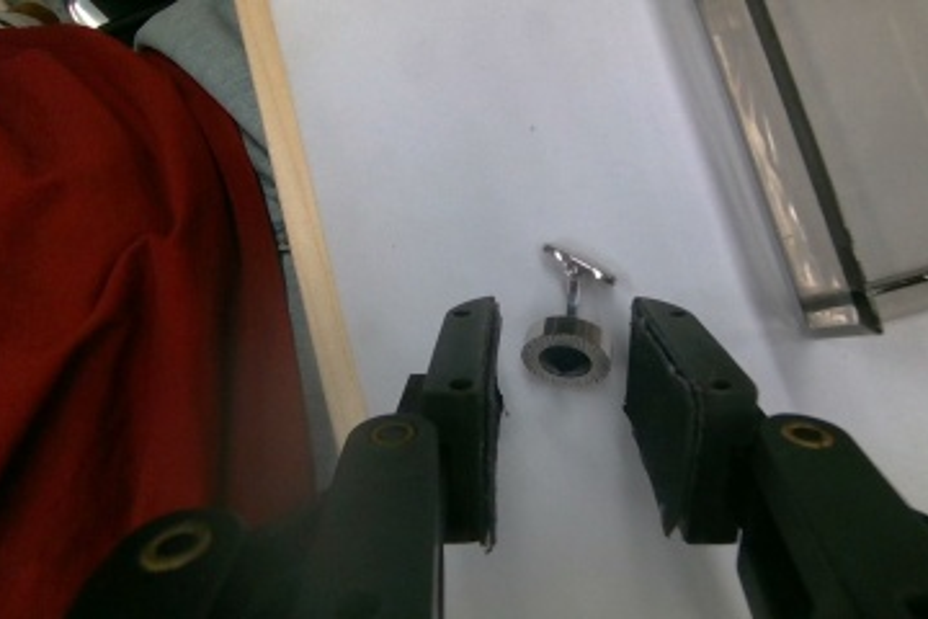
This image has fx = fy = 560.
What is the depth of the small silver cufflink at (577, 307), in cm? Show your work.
Physical size ≈ 2.6 cm
Endpoints: (561, 382), (587, 261)
Apparent size = sqrt((587 - 561)^2 + (382 - 261)^2) = 124 px
Depth = focal length * physical size / apparent size = 560 * 2.6 / 124 = 11.7 cm
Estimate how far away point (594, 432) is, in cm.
12.1
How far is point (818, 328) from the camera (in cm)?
11.5
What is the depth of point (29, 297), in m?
0.20
